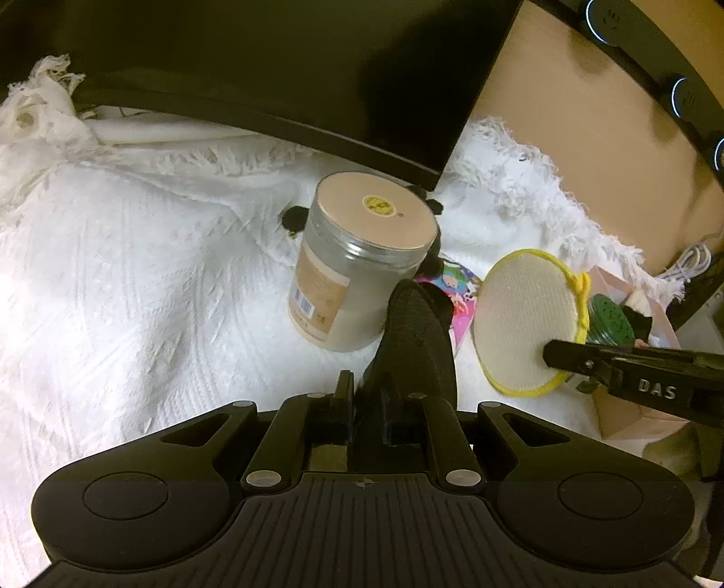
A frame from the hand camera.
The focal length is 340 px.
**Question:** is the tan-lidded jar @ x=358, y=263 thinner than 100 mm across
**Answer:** yep

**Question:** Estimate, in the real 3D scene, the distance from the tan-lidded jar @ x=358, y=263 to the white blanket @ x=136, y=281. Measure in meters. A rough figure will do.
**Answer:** Close to 0.13 m.

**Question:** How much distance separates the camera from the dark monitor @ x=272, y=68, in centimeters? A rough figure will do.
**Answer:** 19 cm.

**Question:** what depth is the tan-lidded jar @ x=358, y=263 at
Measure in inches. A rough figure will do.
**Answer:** Somewhere near 7 in.

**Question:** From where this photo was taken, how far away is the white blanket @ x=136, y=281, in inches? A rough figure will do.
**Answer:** Roughly 7 in.

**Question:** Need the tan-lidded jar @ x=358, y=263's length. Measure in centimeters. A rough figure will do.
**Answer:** Best guess, 12 cm.

